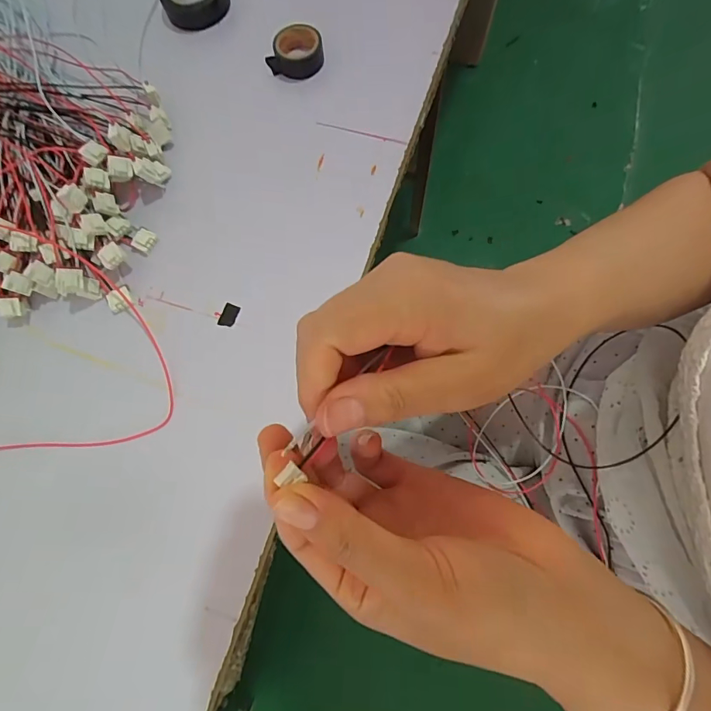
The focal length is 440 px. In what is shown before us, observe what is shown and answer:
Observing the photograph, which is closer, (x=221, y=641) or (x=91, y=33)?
(x=221, y=641)

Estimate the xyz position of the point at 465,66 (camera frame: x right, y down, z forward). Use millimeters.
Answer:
(358, -938, 1384)

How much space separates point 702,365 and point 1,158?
1.630 ft

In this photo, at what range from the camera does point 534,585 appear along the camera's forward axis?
0.173 meters

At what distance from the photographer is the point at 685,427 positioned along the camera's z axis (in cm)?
24.6

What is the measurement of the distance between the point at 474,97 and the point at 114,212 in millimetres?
1426

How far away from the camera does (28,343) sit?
0.328 metres

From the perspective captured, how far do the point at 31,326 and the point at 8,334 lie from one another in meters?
0.017

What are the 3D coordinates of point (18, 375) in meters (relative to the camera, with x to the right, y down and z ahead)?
(-0.248, 0.014, 0.322)

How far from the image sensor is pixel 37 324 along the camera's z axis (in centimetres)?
33.1

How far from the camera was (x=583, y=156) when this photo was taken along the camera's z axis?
1.642 metres

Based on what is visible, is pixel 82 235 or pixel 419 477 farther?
pixel 82 235

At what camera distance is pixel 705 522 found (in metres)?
0.227

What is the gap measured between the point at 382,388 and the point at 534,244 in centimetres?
123.8

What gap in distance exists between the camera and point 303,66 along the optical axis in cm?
36.1

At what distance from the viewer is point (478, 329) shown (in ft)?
0.572

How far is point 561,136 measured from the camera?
1590 mm

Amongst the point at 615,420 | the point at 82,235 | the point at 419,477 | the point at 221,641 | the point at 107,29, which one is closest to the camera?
the point at 419,477

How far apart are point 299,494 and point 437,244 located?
1.140 meters

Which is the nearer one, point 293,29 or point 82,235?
point 82,235

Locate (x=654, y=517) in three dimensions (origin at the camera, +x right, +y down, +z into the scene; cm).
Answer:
(22.0, 11.9, 32.8)

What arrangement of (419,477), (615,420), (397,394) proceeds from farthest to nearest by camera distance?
1. (615,420)
2. (419,477)
3. (397,394)

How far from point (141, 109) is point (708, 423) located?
0.468 m
